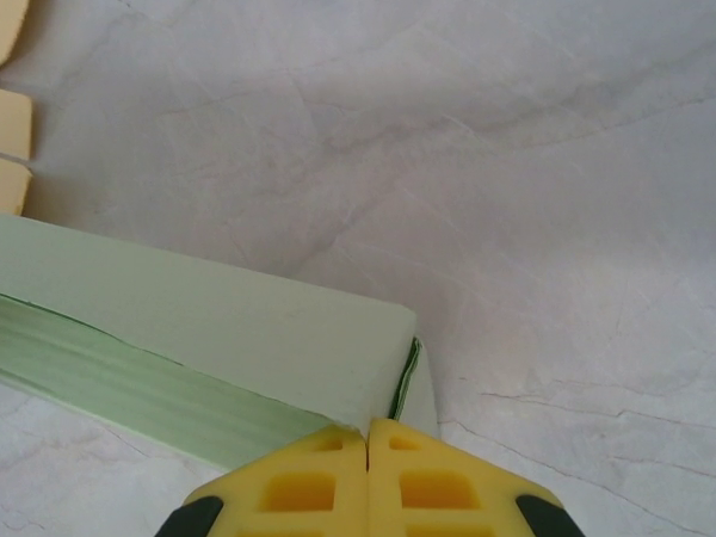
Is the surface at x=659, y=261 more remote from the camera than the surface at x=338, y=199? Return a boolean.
False
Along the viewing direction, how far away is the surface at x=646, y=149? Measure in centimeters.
16.7
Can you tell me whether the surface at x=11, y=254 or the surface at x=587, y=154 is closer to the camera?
surface at x=11, y=254
